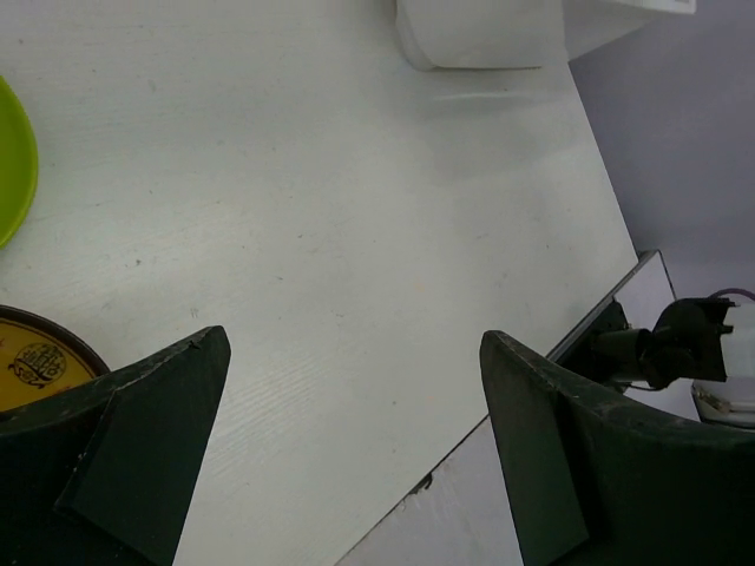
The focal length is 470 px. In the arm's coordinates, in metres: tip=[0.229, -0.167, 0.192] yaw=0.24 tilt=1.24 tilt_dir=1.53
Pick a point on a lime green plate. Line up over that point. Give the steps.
Lime green plate: pixel (21, 193)
Where the gripper would land: (184, 372)
Gap right in the picture ≈ -0.097 m
Gap up in the picture ≈ 0.084 m
Picture right, in the arm's axes = (cos(yaw), sin(yaw)) = (cos(0.24), sin(0.24)) = (0.971, 0.238)
Picture up, in the arm's axes = (-sin(yaw), cos(yaw)) = (-0.238, 0.971)
Move = gap right × picture right + gap up × picture up = -0.097 × (0.971, 0.238) + 0.084 × (-0.238, 0.971) = (-0.114, 0.058) m
New position = tip + move = (0.229, -0.167) + (-0.114, 0.058) = (0.115, -0.109) m
Length of the move = √((-0.114)² + 0.058²) = 0.128 m
Already lined up (within 0.02 m)? 0.128 ≥ 0.02, so no
